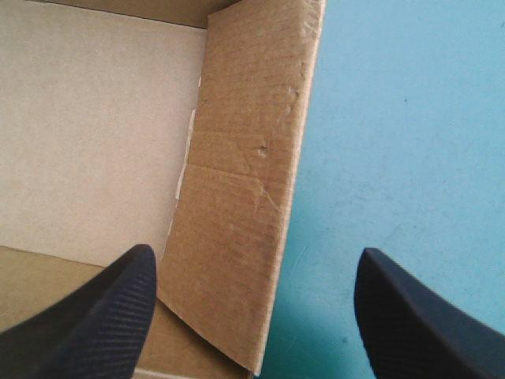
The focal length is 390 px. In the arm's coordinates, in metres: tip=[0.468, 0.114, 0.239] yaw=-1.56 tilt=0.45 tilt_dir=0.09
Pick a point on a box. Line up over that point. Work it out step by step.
Box: at (147, 130)
Spot straight below the gripper: (257, 254)
Offset right in the picture ≈ -0.080 m
Offset up in the picture ≈ 0.072 m
Picture right, in the arm's axes = (cos(yaw), sin(yaw)) = (cos(-1.56), sin(-1.56)) = (0.011, -1.000)
Picture up, in the arm's axes = (-sin(yaw), cos(yaw)) = (1.000, 0.011)
Move = offset right × picture right + offset up × picture up = -0.080 × (0.011, -1.000) + 0.072 × (1.000, 0.011) = (0.071, 0.081) m
New position = tip + move = (0.468, 0.114) + (0.071, 0.081) = (0.539, 0.195) m
Length of the move = √(0.071² + 0.081²) = 0.108 m
Lined up already (within 0.02 m)? 0.108 ≥ 0.02, so no
